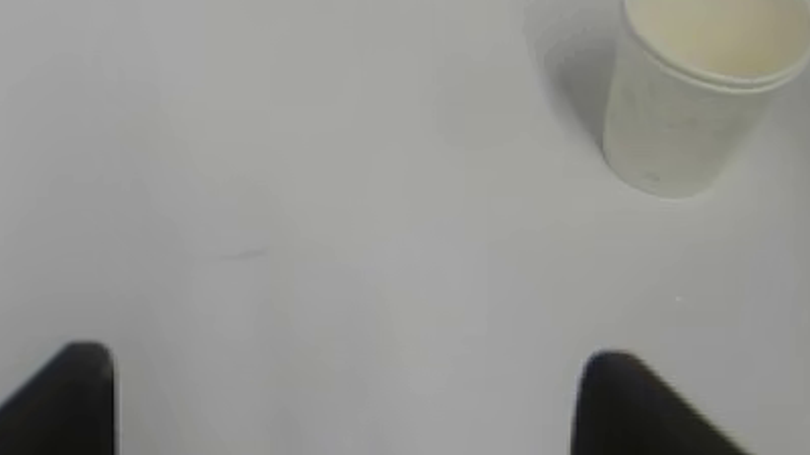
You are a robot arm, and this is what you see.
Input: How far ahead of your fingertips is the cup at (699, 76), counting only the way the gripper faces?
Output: 9.3 inches
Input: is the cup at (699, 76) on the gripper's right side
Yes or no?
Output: yes
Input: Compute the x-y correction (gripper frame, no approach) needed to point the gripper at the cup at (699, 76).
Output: right by 4.9 inches, down by 1.4 inches
